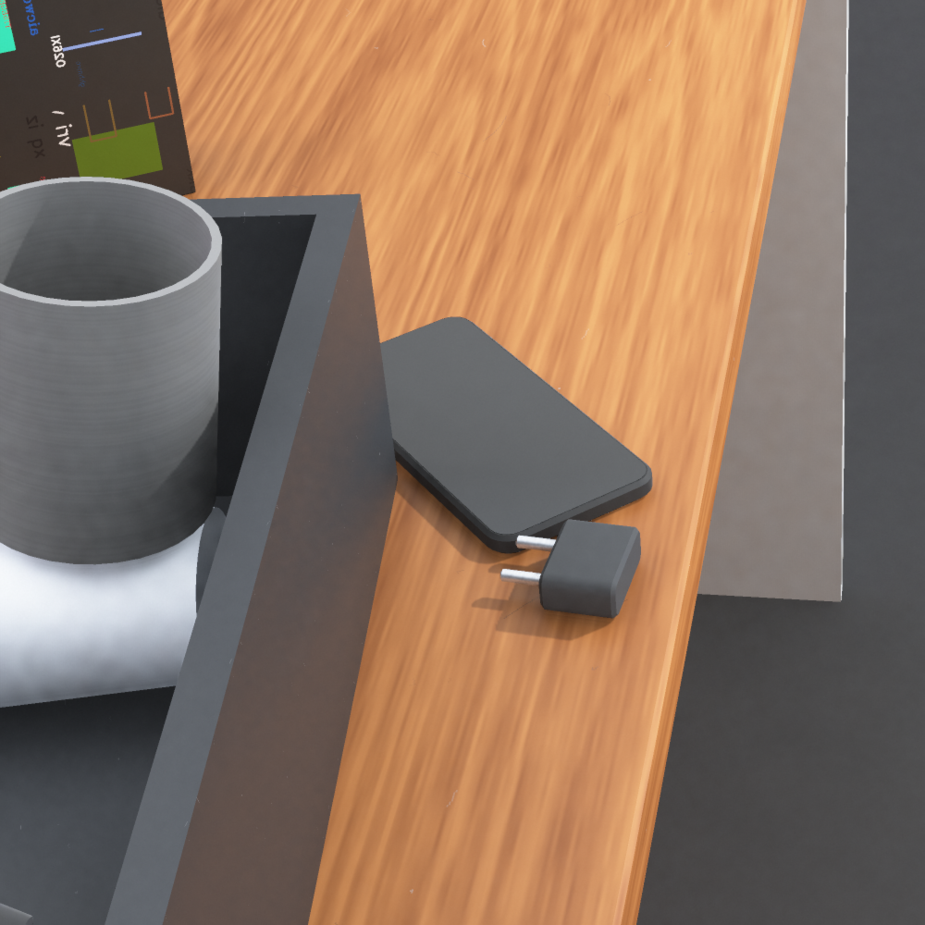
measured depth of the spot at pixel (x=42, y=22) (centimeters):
96.4
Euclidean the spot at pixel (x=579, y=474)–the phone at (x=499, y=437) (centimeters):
3.9
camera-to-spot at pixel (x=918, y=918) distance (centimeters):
142.7
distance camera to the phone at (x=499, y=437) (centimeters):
83.5
